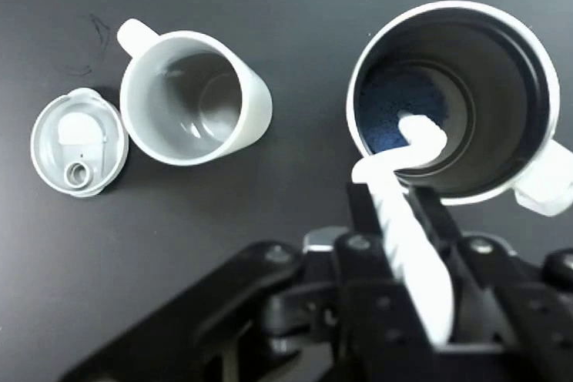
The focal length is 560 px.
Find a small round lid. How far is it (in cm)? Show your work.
Location: (78, 144)
Edge pixels: (44, 108), (114, 179)
Apparent span = √((114 − 44)² + (179 − 108)²) = 100 px
Physical span ≈ 9.1 cm
Distance = focal length × physical span ÷ apparent span = 560 × 9.1 ÷ 100 = 51.0 cm
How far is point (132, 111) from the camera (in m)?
0.37
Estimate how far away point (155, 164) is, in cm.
50.0
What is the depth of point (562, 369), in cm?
8.1
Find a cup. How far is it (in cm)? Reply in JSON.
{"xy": [195, 105], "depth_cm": 47.7}
